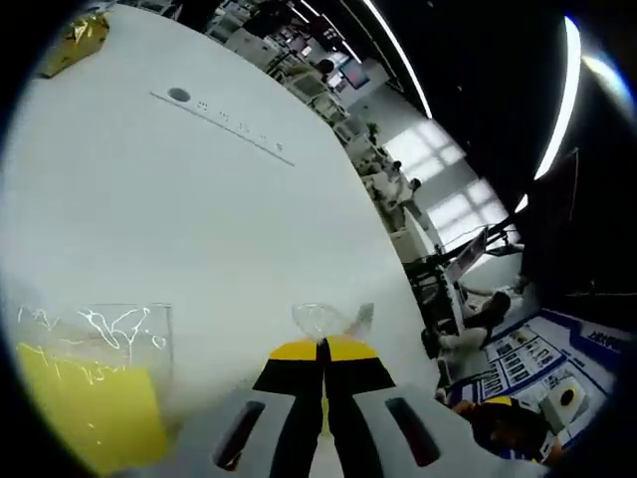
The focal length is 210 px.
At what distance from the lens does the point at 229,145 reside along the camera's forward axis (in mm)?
254

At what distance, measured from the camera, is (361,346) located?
0.294 feet

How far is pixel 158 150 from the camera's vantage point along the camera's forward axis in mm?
152

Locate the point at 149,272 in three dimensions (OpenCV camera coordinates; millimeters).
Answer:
(-122, 23, 110)

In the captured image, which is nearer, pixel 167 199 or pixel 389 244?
pixel 167 199

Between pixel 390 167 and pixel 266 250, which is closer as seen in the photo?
pixel 266 250

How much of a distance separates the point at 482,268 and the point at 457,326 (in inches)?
157.75

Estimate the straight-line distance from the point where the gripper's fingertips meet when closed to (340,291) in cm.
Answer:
17.6

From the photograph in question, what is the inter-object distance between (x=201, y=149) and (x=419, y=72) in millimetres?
5121

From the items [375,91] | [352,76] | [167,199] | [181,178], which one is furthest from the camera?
[375,91]

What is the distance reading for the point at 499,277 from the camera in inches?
122.84

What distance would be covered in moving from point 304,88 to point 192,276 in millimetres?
2762

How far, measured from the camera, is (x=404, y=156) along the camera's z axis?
4685mm

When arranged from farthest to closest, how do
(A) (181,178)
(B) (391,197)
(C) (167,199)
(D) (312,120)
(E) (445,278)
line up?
(B) (391,197)
(D) (312,120)
(E) (445,278)
(A) (181,178)
(C) (167,199)

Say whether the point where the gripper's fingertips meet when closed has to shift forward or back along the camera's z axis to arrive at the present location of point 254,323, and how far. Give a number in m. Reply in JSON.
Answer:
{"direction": "forward", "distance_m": 0.038}

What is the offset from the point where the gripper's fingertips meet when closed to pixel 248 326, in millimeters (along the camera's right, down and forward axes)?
(-59, 22, 32)

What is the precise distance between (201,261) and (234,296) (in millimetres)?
40

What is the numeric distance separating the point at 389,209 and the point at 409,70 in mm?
3184

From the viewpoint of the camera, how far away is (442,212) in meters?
4.090

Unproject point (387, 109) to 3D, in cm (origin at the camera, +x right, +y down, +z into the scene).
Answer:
(186.6, -373.7, 504.2)

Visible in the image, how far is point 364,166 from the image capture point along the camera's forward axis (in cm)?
403.1

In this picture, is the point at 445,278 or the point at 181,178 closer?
the point at 181,178

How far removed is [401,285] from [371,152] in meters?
4.149

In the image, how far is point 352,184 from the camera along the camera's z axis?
67.2cm

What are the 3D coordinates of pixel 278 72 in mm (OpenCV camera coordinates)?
(-606, -2260, 2155)

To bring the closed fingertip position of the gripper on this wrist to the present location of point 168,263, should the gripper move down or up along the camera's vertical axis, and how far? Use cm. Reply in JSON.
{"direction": "up", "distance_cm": 3.2}

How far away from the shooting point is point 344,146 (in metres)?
3.677
